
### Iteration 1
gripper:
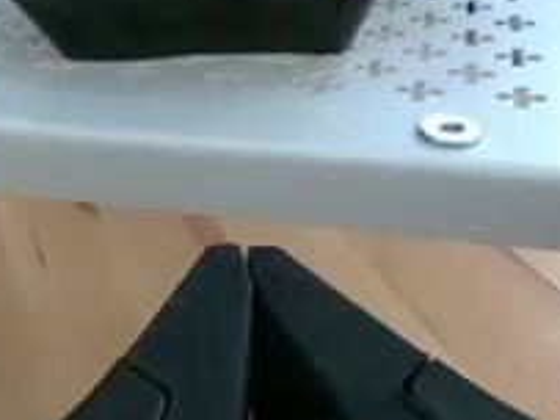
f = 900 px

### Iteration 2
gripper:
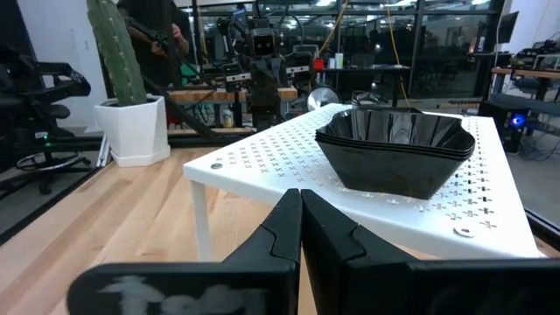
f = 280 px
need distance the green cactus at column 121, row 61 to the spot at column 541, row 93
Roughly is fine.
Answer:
405 cm
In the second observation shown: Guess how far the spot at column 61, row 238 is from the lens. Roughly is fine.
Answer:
39 cm
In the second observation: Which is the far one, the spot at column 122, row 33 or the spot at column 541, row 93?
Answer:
The spot at column 541, row 93
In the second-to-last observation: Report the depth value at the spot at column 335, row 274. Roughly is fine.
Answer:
36 cm
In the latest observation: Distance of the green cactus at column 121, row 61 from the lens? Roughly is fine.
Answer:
59 cm
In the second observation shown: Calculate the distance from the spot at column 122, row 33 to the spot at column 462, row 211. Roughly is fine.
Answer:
68 cm
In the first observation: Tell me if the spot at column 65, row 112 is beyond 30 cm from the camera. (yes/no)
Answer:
No
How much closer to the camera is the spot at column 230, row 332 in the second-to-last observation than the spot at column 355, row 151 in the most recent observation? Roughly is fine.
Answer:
8 cm
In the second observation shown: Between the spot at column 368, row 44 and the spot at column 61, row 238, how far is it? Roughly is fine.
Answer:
435 cm
